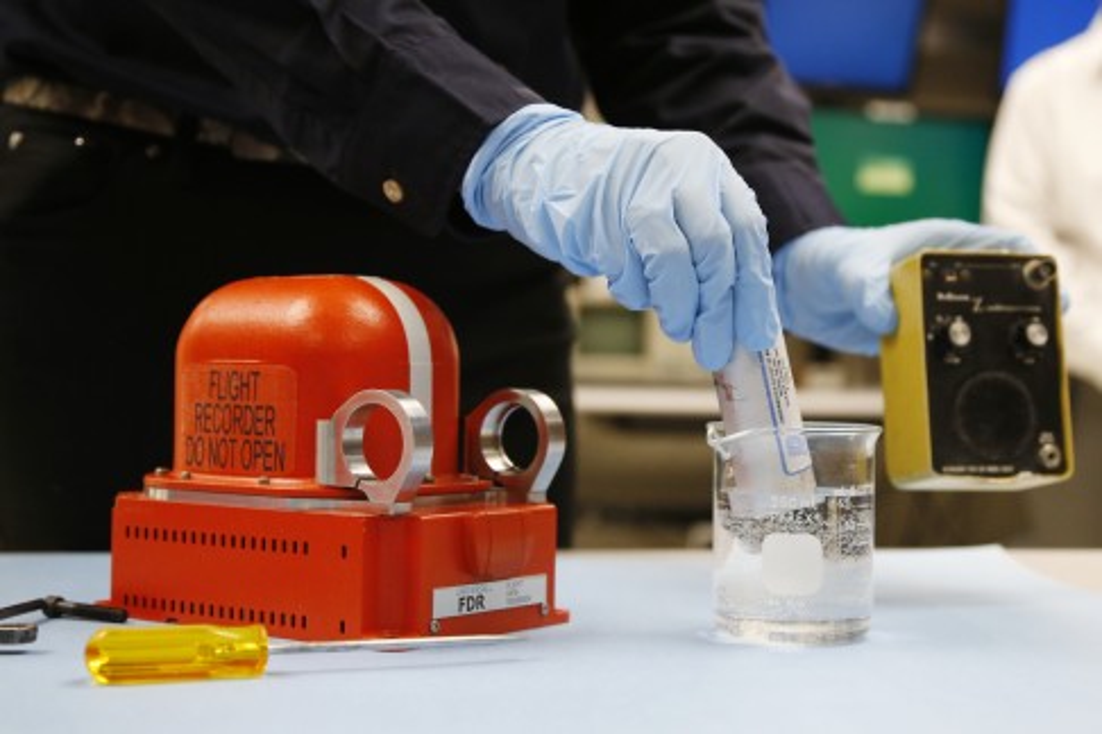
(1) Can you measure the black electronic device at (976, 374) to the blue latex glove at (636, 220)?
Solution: 23.6cm
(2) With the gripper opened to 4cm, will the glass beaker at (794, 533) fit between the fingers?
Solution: no
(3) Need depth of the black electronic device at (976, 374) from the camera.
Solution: 118.2cm
